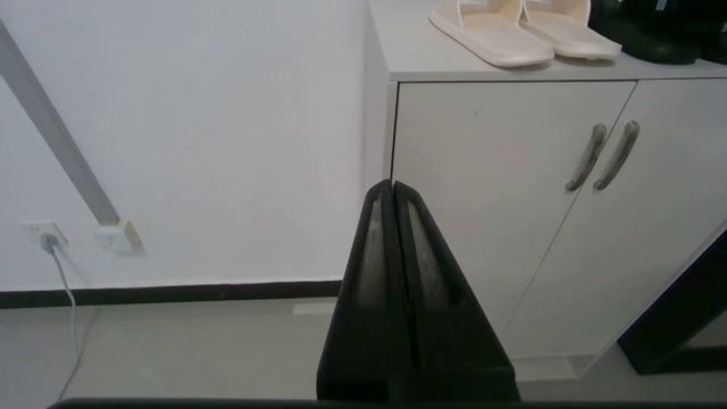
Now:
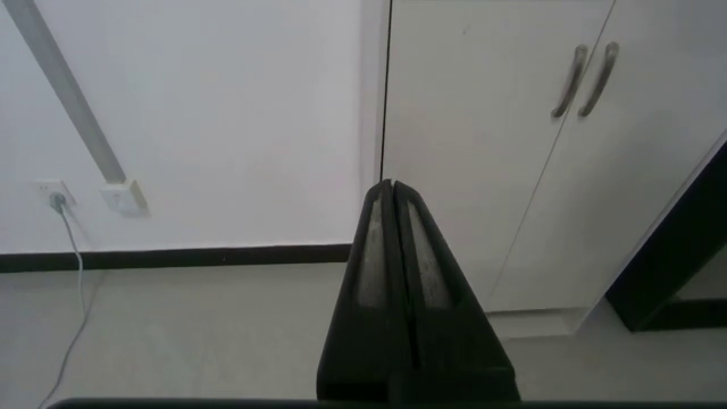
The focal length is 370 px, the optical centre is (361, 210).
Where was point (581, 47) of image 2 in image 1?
[599, 125]
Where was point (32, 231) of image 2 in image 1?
[23, 269]
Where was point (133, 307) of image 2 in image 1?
[127, 347]
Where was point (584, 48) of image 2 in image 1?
[602, 126]
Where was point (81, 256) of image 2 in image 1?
[72, 293]
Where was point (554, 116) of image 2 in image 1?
[569, 189]
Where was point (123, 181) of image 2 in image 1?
[117, 223]
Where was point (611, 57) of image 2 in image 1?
[631, 135]
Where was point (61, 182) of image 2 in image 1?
[53, 223]
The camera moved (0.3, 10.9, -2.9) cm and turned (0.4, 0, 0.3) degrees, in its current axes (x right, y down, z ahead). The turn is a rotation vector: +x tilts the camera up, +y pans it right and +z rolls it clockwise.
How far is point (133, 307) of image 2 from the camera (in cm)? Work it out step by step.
Match in image 1: (127, 347)
Lens distortion: small
Without the rotation = (127, 347) rotated by (-0.4, 0, -0.3) degrees = (127, 351)
Disparity in y = 351 - 307 = 44 px
Pixels from centre = 351 - 210 = 141 px
Depth = (focal length * move down - pixels from centre * move ahead) / disparity = (370 * 10.9 - 141 * (-2.9)) / 44 = (4033 - (-408.9)) / 44 = 4441.9 / 44 = 101.0 cm
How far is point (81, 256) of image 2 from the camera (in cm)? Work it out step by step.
Match in image 1: (72, 293)
Lens distortion: small
Without the rotation = (72, 293) rotated by (-0.4, 0, -0.3) degrees = (72, 297)
Disparity in y = 297 - 256 = 41 px
Pixels from centre = 297 - 210 = 87 px
Depth = (focal length * move down - pixels from centre * move ahead) / disparity = (370 * 10.9 - 87 * (-2.9)) / 41 = (4033 - (-252.3)) / 41 = 4285.3 / 41 = 104.5 cm
